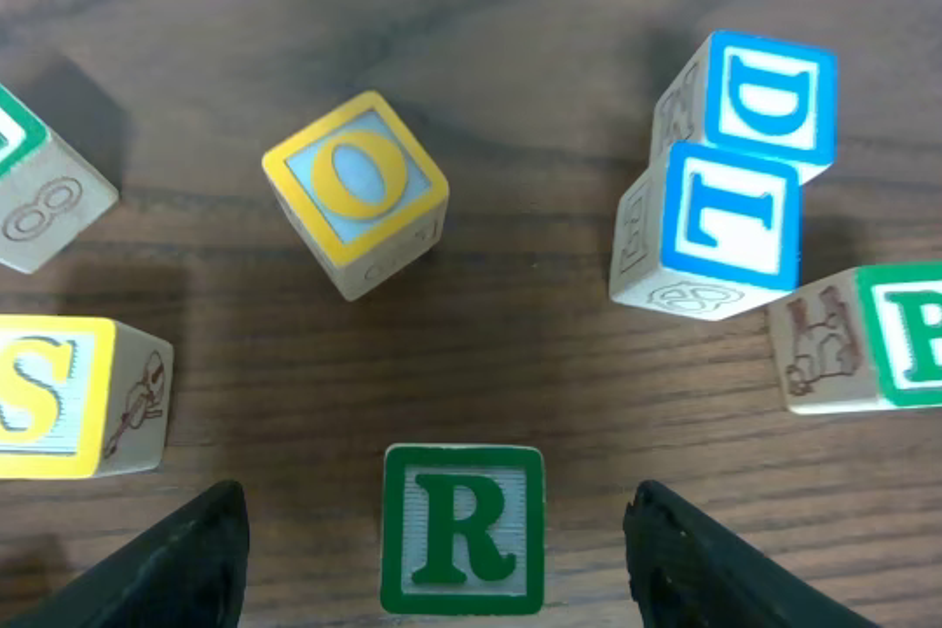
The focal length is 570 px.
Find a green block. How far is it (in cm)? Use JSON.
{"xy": [461, 489], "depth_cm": 10.4}
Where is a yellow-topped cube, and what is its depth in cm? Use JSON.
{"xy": [356, 180], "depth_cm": 11.6}
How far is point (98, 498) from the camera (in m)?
0.128
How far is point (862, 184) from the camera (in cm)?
15.6
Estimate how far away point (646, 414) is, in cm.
13.9
